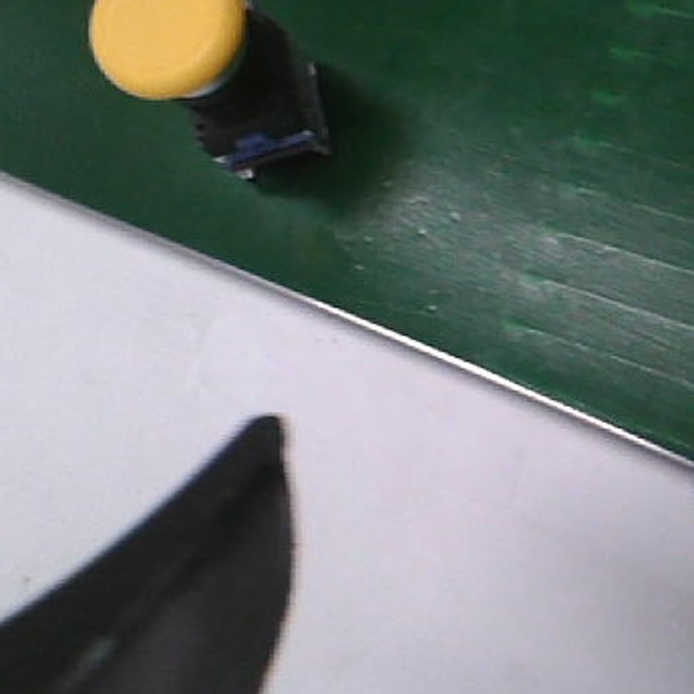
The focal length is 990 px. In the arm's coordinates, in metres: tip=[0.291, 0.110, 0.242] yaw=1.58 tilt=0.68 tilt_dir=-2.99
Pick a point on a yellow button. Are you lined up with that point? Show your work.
Yellow button: pixel (167, 13)
Where the gripper would land if lowered straight down: (591, 516)
Offset right in the image ≈ -0.088 m
Offset up in the image ≈ 0.112 m
Image right, in the arm's axes = (cos(yaw), sin(yaw)) = (cos(1.58), sin(1.58)) = (-0.009, 1.000)
Image up, in the arm's axes = (-sin(yaw), cos(yaw)) = (-1.000, -0.009)
Move = offset right · image right + offset up · image up = -0.088 · (-0.009, 1.000) + 0.112 · (-1.000, -0.009) = (-0.111, -0.089) m
New position = tip + move = (0.291, 0.110) + (-0.111, -0.089) = (0.180, 0.021) m
Distance to move = √((-0.111)² + (-0.089)²) = 0.142 m
Lined up (within 0.02 m)? 0.142 ≥ 0.02, so no
